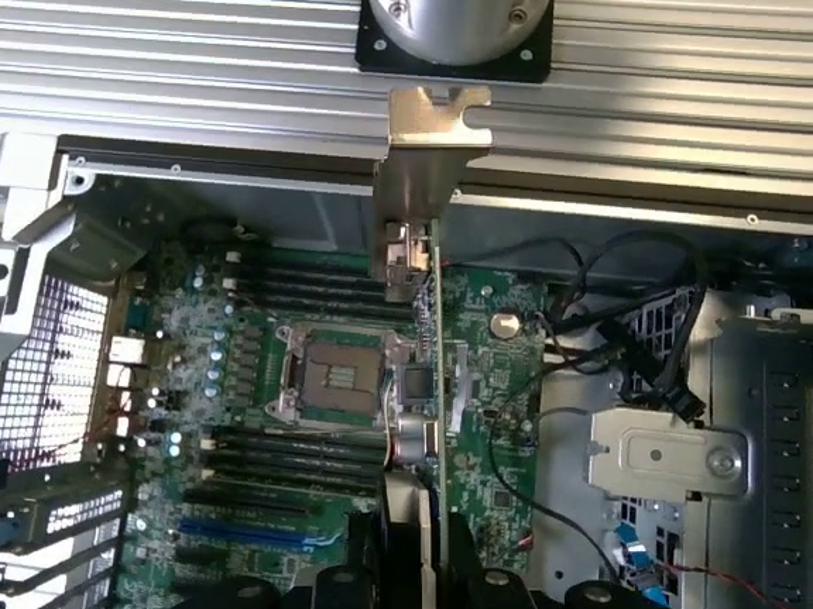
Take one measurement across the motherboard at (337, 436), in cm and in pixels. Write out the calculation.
Actual size ≈ 26.1 cm
Opposite edges: (122, 436), (486, 436)
Size in pixels = 486 − 122 = 364 px
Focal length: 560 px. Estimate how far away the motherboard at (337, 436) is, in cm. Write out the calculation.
Distance from the camera = focal length × actual size / size in pixels = 560 × 26.1 / 364 = 40.2 cm
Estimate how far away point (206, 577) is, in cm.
38.8
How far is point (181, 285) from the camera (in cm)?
42.2
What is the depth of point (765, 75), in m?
0.437
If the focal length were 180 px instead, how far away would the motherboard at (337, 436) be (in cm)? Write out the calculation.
Distance from the camera = focal length × actual size / size in pixels = 180 × 26.1 / 364 = 12.9 cm
